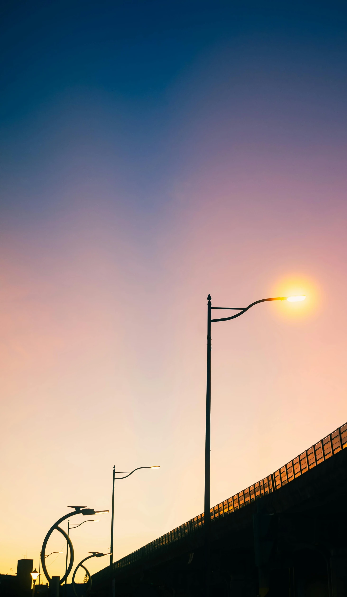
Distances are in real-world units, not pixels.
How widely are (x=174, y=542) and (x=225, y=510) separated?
58.8 ft

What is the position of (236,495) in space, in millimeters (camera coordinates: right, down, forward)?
(4605, 14412, 43875)

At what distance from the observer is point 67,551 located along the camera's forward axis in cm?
7550

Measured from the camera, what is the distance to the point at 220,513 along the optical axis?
4588 centimetres

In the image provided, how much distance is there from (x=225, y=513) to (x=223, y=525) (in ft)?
2.61

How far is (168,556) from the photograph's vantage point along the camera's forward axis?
63.3 metres

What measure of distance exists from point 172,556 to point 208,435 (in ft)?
163

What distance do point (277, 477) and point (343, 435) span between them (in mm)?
9844

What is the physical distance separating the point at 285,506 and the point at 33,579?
58.1ft

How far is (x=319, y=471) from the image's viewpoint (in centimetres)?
2870

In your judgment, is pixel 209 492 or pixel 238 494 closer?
pixel 209 492

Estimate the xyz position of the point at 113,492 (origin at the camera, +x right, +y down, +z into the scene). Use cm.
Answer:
(-483, 1549, 4797)

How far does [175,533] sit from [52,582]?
42980 mm

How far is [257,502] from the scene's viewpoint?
10844 mm

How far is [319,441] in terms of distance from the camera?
28.4 m

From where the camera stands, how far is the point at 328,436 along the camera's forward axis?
2725cm

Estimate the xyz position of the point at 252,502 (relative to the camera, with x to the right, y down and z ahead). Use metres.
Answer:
(5.18, 13.43, 39.66)

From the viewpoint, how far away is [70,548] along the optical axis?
2217 centimetres

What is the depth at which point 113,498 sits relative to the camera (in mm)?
47625
